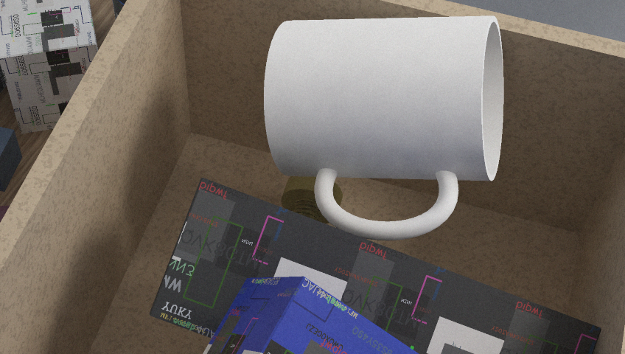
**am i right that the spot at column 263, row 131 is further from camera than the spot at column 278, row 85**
yes

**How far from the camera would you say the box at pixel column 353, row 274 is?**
51.0 centimetres

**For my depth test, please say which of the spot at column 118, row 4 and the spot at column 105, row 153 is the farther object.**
the spot at column 118, row 4

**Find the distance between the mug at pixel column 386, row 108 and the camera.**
52.2 centimetres

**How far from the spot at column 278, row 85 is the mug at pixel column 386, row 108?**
5.8 centimetres

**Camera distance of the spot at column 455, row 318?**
51.4 centimetres

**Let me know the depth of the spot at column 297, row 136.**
54.2 centimetres

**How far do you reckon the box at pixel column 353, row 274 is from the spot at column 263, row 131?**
22.2 centimetres

